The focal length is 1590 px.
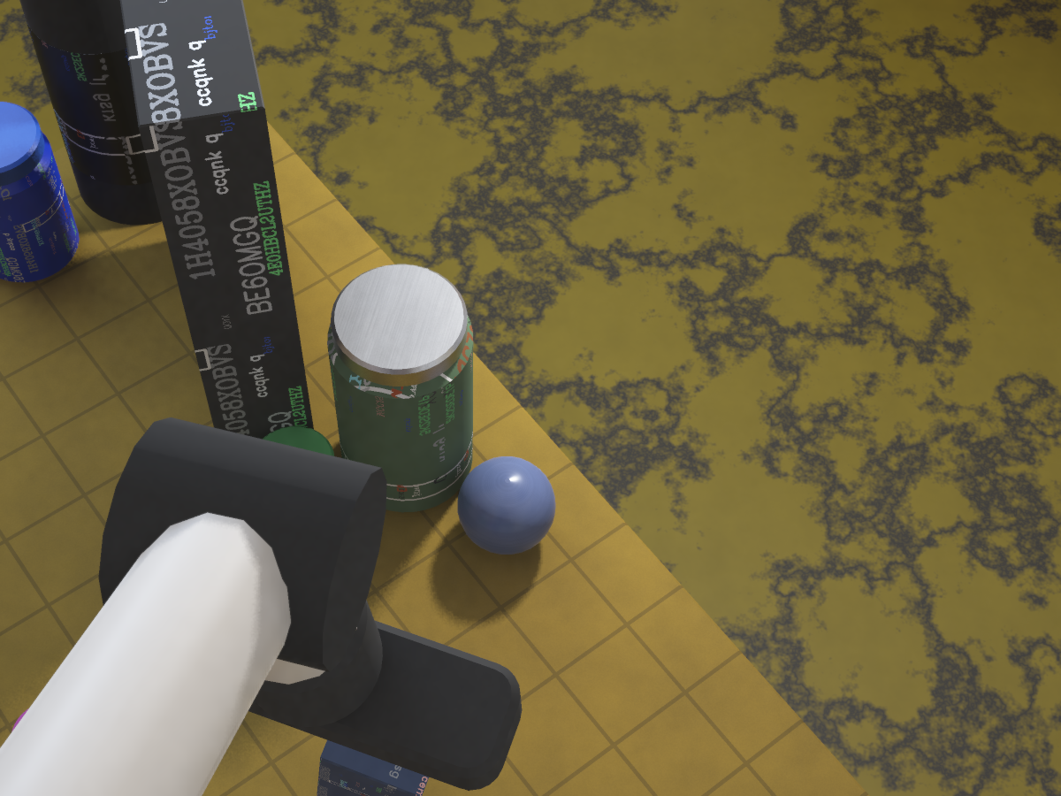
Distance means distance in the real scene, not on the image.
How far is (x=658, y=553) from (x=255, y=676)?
137.0 cm

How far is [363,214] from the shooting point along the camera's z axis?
1973mm

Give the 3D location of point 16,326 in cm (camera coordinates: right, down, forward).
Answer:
(-32.4, -4.5, 100.2)

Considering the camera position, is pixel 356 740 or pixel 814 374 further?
pixel 814 374

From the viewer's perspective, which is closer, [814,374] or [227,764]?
[227,764]

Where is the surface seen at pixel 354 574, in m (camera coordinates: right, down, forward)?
(-0.047, 0.047, 0.421)

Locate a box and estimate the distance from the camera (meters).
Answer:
[219, 206], 0.744 meters

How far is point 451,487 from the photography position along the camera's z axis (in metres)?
0.93

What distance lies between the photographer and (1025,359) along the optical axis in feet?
6.19

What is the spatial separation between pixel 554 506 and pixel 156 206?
34.5 centimetres

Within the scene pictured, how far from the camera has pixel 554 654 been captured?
892 mm

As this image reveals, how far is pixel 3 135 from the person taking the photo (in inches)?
37.25

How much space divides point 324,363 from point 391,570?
0.494 feet

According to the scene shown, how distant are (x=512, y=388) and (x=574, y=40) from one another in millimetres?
572

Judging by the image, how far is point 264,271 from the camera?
0.79m

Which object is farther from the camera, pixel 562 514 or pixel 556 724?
pixel 562 514

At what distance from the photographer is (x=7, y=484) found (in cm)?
94.0

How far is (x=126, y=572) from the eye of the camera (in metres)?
0.40
